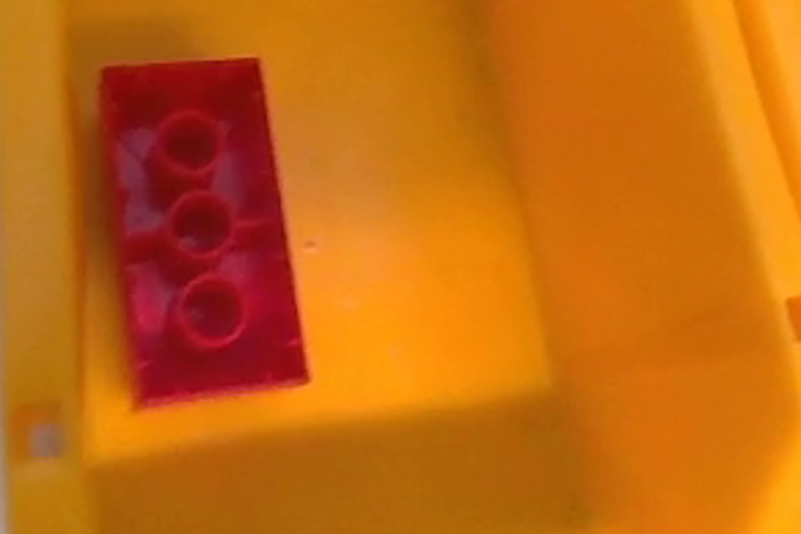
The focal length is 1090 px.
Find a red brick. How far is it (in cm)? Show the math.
Location: (202, 227)
Endpoints: (171, 61), (222, 393)
Size in pixels = sqrt((222 - 171)^2 + (393 - 61)^2) = 336 px
Actual size ≈ 6.3 cm
Distance from the camera = focal length * actual size / size in pixels = 1090 * 6.3 / 336 = 20.4 cm
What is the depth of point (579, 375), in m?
0.22
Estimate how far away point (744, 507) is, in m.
0.17
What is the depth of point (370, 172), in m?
0.24
